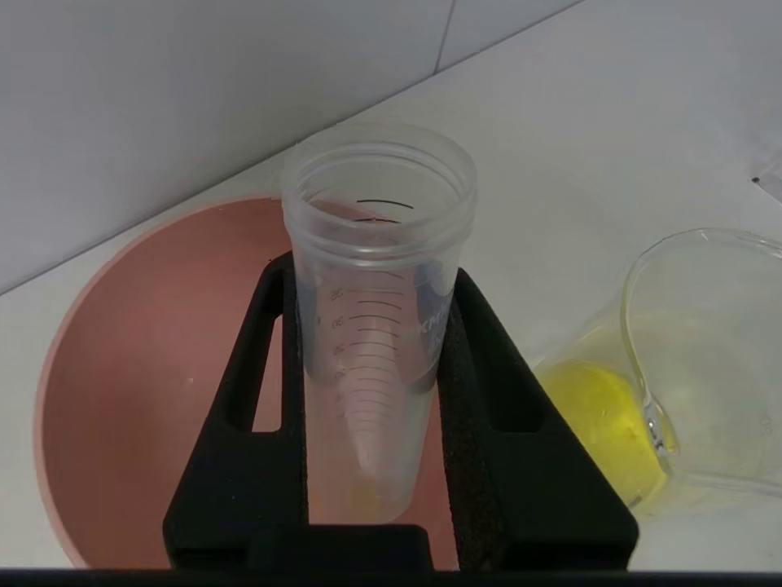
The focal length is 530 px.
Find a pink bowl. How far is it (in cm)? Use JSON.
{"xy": [144, 367], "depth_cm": 21.3}
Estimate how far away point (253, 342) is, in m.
0.100
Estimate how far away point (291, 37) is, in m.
0.258
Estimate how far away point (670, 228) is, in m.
0.308
